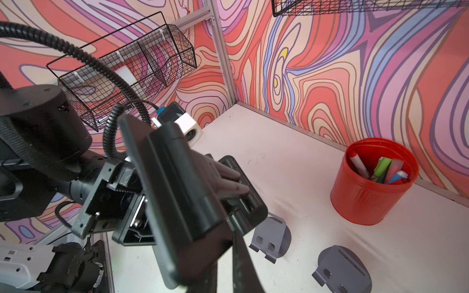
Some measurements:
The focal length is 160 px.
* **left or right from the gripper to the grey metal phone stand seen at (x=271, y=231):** right
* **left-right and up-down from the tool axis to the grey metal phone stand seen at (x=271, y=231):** right 9.5 cm, down 22.6 cm
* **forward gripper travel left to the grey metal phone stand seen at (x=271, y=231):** 18.1 cm
